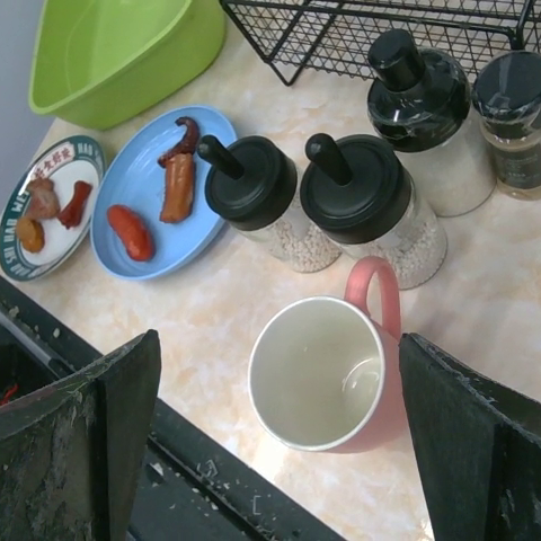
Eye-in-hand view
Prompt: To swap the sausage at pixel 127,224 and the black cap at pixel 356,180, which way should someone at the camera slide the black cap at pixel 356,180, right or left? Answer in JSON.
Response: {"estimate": "left"}

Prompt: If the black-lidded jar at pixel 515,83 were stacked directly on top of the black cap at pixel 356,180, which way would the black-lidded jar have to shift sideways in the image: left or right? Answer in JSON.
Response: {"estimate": "left"}

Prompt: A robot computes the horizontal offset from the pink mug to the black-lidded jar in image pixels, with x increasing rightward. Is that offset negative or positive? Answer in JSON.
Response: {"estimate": "positive"}

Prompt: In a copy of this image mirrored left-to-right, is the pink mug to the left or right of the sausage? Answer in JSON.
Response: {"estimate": "left"}

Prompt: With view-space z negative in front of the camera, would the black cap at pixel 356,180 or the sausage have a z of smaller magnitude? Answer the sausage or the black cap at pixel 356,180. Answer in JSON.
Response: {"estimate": "the black cap"}

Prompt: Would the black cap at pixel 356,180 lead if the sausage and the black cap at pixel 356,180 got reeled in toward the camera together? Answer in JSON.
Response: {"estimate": "yes"}

